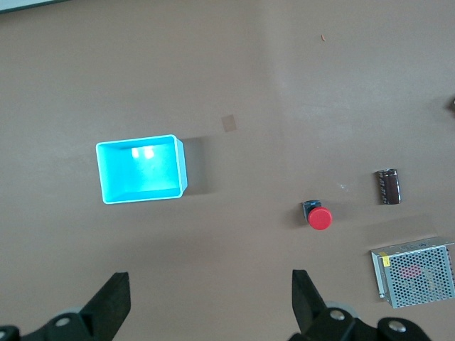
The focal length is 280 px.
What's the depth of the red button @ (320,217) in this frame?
roughly 17.8 inches
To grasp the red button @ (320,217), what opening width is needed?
roughly 1.5 inches
